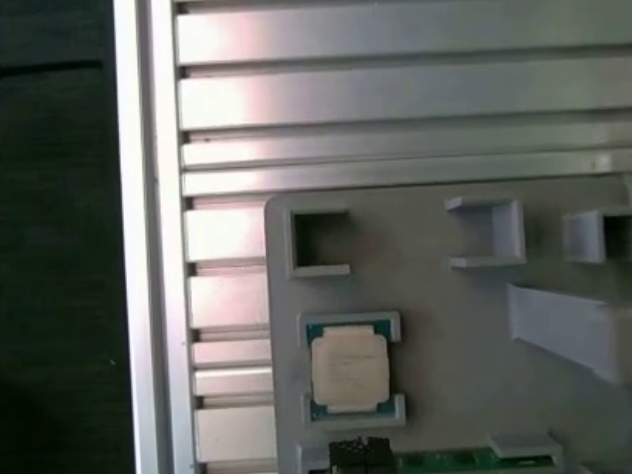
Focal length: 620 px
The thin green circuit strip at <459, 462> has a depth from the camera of 34.5 centimetres.
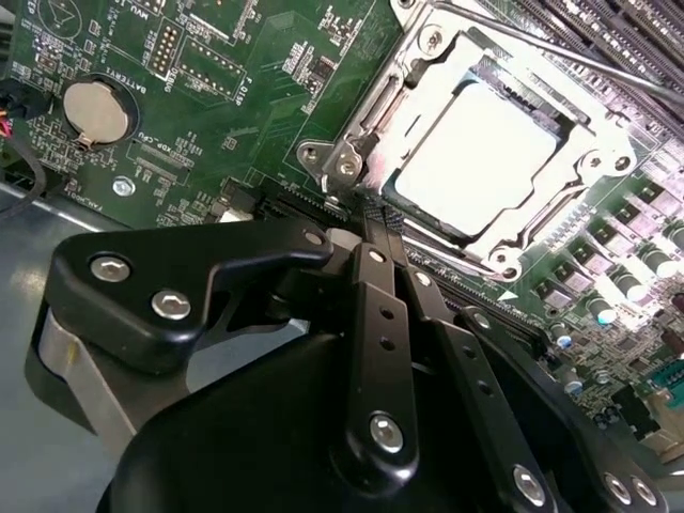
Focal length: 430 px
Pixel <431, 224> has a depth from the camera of 15.8 centimetres.
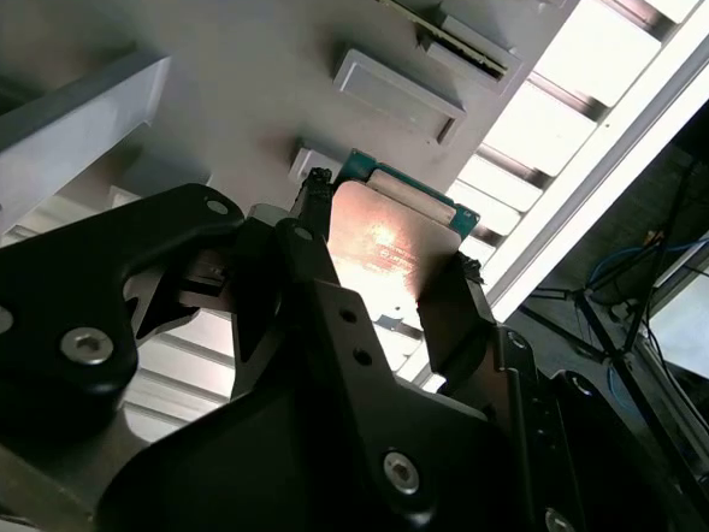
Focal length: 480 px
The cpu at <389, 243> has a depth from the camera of 14.6 centimetres.
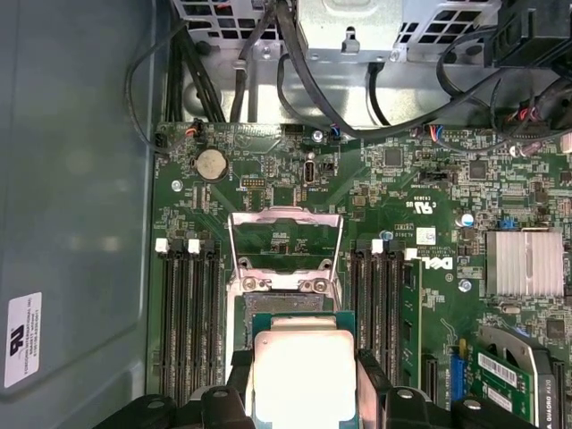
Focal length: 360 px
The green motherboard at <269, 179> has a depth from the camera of 24.0 centimetres.
